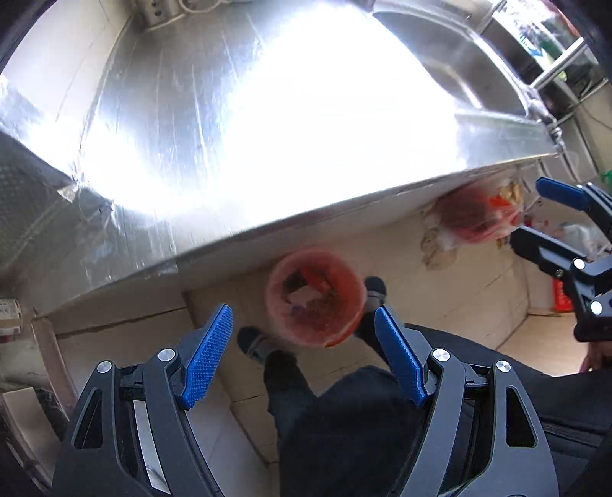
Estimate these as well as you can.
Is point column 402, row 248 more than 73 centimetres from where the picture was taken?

Yes.

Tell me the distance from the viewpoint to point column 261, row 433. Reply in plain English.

Relative to the camera, point column 261, row 433 sits at a depth of 83.6 centimetres.

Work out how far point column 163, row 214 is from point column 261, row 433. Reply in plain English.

Point column 261, row 433 lies at a distance from point column 163, row 214 of about 108.3 centimetres.

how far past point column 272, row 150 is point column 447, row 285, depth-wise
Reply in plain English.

Measured from the camera, point column 447, row 285 sits behind point column 272, row 150 by 80.3 centimetres.

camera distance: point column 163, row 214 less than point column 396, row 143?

Yes.

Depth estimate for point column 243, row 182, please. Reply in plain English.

Point column 243, row 182 lies at roughly 21.0 centimetres from the camera.

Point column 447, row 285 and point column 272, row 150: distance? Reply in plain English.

Straight-line distance, point column 447, row 285 to point column 272, row 150: 113.4 centimetres.

